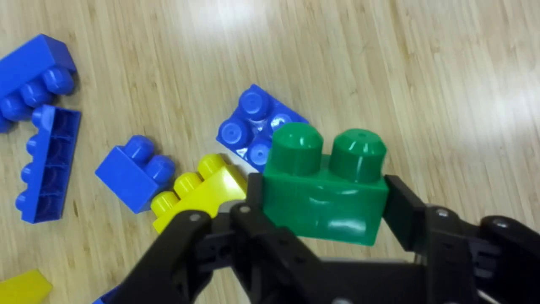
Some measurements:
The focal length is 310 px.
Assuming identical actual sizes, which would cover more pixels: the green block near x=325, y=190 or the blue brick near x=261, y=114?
the green block

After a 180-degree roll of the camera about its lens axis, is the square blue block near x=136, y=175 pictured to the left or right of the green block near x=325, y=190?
right

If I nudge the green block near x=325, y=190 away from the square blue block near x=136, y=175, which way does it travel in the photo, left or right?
right

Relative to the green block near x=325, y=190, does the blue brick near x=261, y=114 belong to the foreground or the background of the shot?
the background

